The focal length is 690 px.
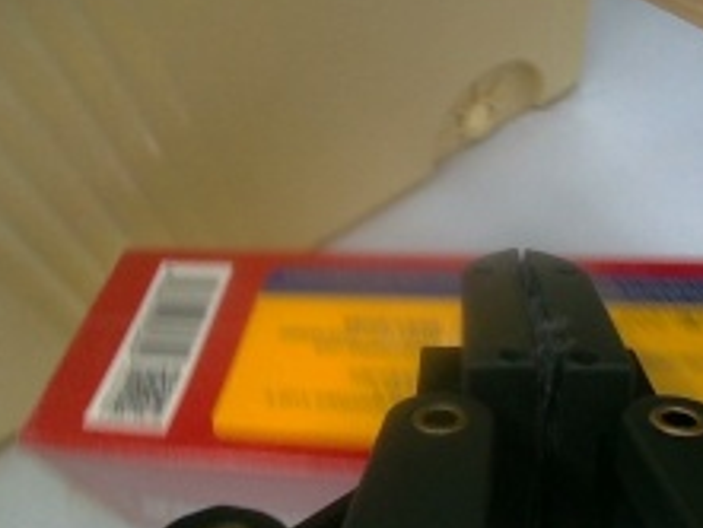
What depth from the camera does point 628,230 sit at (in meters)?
0.21

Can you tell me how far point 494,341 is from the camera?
8.3 centimetres

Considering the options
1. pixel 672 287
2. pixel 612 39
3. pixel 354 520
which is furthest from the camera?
pixel 612 39

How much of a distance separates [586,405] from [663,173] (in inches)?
6.53

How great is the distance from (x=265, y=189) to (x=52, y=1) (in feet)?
0.24

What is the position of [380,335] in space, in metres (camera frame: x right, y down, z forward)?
(0.005, 0.013, 0.123)

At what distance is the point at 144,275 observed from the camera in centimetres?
16.6

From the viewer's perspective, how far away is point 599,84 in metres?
0.25

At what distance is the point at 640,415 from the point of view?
2.74 inches

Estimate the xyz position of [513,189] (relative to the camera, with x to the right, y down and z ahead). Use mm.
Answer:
(55, -25, 227)

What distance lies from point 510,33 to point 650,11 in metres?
0.10

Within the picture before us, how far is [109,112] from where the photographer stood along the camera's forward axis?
0.521ft

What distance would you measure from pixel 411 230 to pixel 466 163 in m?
0.03

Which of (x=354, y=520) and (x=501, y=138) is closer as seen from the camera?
(x=354, y=520)

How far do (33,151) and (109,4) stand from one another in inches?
1.38

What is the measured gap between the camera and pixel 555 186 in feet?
0.73

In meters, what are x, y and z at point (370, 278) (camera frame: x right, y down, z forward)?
(0.004, 0.003, 0.141)

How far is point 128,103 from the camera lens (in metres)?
0.16

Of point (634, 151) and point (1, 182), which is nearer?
point (1, 182)

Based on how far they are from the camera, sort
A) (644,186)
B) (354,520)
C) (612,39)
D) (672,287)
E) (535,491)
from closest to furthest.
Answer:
(354,520) → (535,491) → (672,287) → (644,186) → (612,39)

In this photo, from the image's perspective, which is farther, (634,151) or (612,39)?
(612,39)

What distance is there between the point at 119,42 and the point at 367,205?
96 mm

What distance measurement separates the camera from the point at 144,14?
14.9 cm
